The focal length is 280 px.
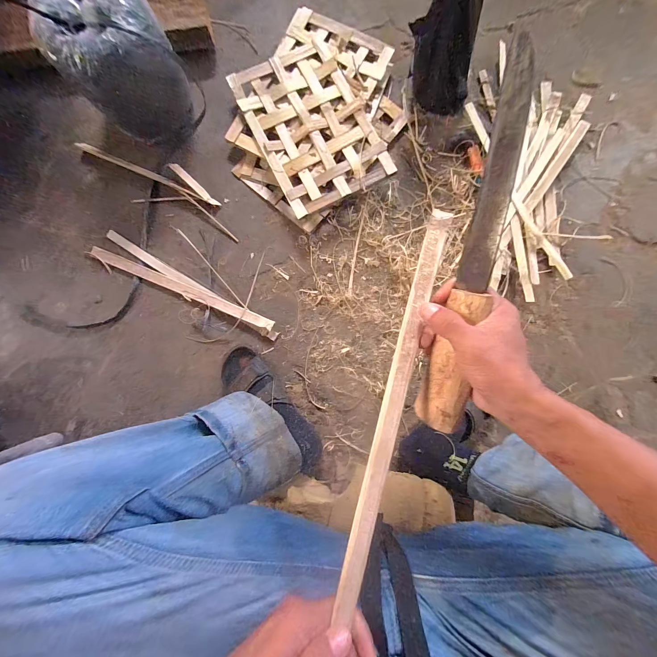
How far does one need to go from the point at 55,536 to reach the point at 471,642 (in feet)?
1.279

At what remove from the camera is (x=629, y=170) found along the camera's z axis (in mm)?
645

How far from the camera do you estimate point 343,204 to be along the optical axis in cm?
60.6

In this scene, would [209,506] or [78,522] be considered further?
[209,506]

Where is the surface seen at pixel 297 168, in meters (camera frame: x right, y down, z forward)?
(-0.065, -0.328, 0.576)

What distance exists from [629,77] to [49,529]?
1.237 meters

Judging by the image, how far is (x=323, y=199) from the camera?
573 millimetres

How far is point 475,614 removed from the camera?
11.37 inches

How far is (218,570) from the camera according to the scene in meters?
0.255

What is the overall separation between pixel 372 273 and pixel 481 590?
0.509m

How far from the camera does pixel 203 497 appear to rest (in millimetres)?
319

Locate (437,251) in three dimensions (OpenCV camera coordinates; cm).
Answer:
(10.4, -7.4, 26.9)

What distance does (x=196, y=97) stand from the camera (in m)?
0.559

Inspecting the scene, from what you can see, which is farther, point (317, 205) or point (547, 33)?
point (547, 33)

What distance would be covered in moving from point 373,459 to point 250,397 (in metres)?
0.284

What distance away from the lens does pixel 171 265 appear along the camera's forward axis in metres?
0.604

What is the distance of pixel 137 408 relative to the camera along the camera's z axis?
0.602m

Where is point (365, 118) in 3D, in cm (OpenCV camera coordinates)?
(7.8, -43.6, 58.3)

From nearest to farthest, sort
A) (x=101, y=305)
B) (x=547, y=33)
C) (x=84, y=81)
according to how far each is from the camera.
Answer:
(x=84, y=81)
(x=101, y=305)
(x=547, y=33)

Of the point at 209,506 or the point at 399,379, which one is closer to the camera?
the point at 399,379

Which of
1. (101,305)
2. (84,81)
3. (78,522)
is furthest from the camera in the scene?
(101,305)

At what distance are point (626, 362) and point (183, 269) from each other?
0.989m

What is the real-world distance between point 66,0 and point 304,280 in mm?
561
